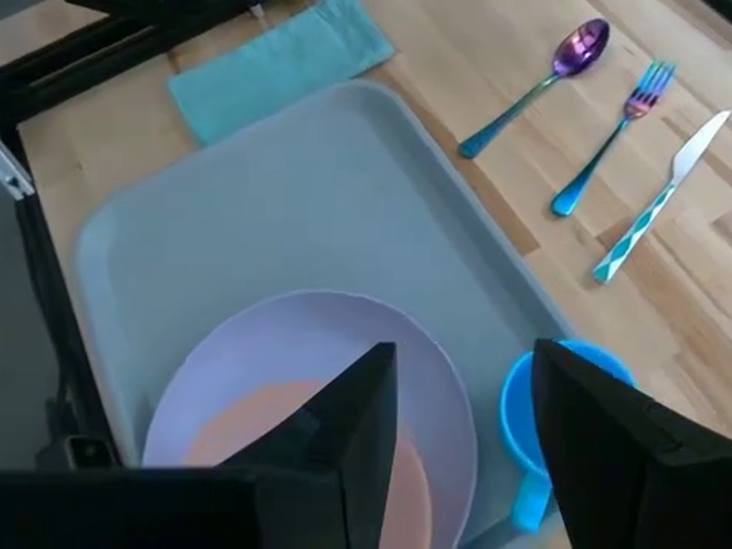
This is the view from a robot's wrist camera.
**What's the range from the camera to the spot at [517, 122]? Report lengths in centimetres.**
That's 48.6cm.

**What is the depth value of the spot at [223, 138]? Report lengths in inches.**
21.3in.

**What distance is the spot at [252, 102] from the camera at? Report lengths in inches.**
That's 21.8in.

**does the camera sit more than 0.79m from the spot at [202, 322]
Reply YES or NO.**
NO

